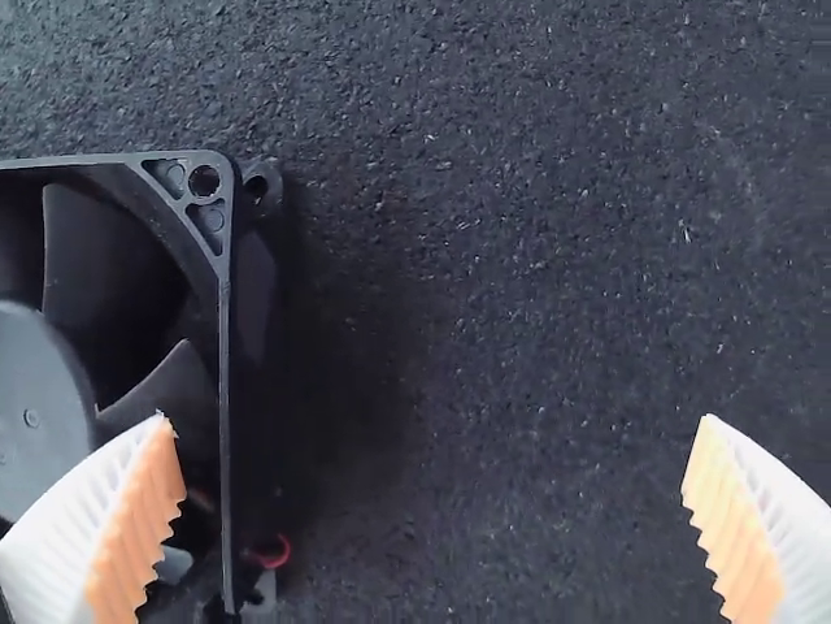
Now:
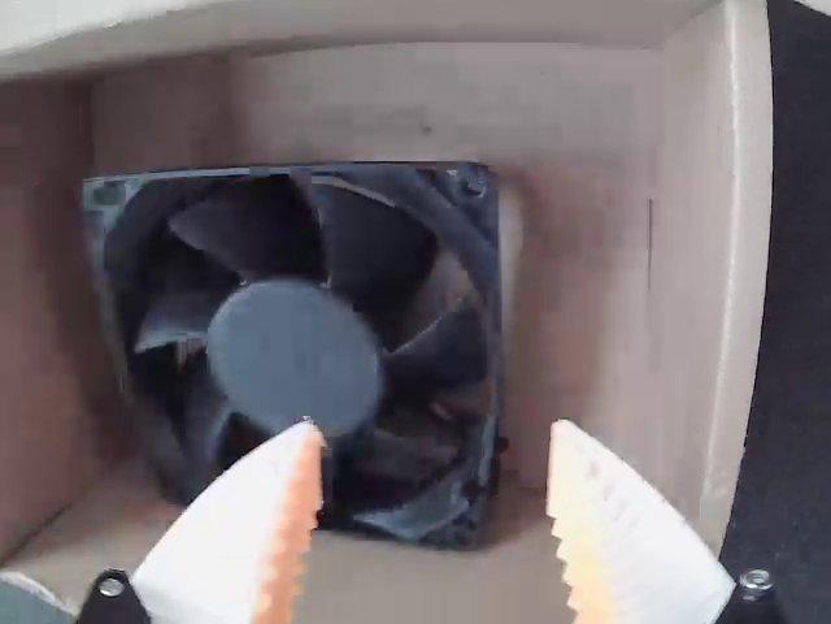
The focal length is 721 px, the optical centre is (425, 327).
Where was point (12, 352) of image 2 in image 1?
out of view
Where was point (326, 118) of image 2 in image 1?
out of view
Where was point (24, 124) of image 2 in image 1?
out of view
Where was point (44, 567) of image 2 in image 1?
out of view
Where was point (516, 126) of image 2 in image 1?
out of view
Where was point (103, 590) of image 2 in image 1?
on the gripper
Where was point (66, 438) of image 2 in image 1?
out of view
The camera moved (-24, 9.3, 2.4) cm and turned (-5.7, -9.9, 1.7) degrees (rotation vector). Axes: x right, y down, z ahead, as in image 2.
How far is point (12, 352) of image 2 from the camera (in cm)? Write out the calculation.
Same point in image 1: out of view, so can't triangulate
Depth: about 15.7 cm
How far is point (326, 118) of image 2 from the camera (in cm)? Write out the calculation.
Same point in image 1: out of view, so can't triangulate
Depth: about 17.6 cm
